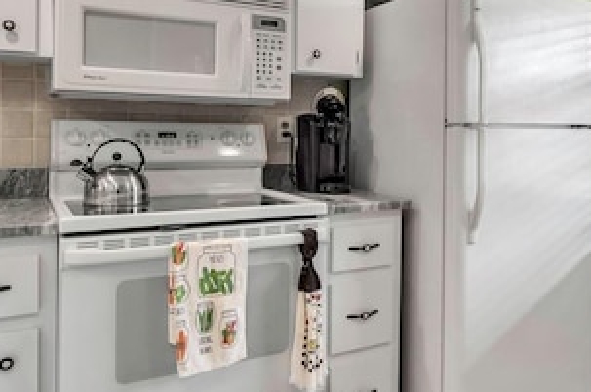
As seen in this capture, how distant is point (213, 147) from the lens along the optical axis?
7.97 ft

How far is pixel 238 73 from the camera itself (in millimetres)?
2212

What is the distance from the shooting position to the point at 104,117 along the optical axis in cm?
236

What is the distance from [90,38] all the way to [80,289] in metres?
0.83

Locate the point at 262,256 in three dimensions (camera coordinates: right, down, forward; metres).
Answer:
(-0.10, 0.19, 1.97)

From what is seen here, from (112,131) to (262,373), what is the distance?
1.03 m

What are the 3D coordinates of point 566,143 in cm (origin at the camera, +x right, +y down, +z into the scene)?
(108, -21, 223)

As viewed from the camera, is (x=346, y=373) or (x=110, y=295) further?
(x=346, y=373)

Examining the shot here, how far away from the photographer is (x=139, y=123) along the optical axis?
232 cm

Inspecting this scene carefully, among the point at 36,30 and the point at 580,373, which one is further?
the point at 580,373

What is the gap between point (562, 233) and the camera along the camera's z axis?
227 centimetres

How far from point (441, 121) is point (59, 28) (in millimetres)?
1324

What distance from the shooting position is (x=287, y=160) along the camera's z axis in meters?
2.67

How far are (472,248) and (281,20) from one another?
44.1 inches

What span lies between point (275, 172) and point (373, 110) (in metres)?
0.51

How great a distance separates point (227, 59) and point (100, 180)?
0.61 meters

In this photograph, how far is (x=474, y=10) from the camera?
6.46 ft

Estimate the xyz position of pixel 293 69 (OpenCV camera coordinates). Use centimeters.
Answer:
(0, -51, 233)

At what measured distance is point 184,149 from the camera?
2377 millimetres

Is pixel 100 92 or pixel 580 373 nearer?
pixel 100 92

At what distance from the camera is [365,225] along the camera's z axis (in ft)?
7.30
